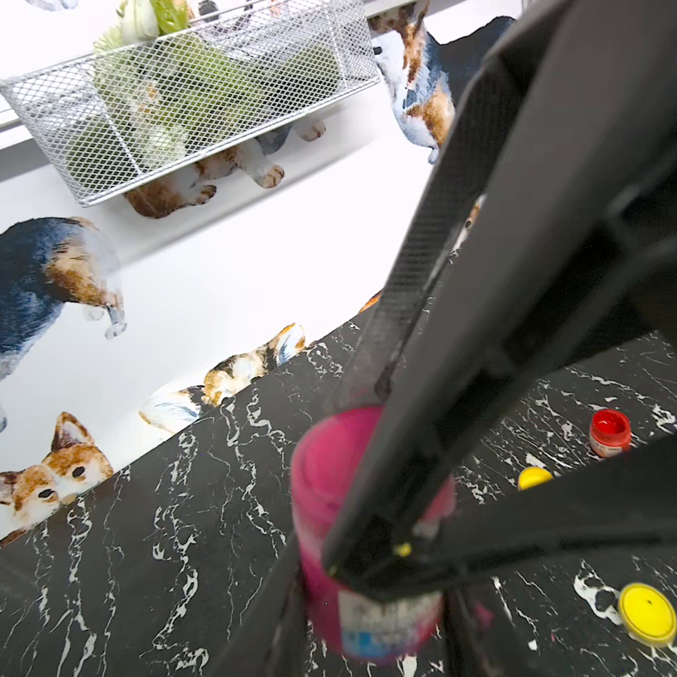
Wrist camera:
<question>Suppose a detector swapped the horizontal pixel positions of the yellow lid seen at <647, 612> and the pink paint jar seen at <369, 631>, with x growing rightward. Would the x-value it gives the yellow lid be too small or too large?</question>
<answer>too small</answer>
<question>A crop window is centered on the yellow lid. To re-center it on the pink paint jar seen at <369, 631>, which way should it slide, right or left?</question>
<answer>left</answer>
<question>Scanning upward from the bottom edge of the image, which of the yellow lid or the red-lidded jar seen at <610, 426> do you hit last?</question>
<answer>the red-lidded jar</answer>
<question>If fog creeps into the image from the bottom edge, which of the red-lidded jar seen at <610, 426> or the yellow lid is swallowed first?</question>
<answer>the yellow lid</answer>
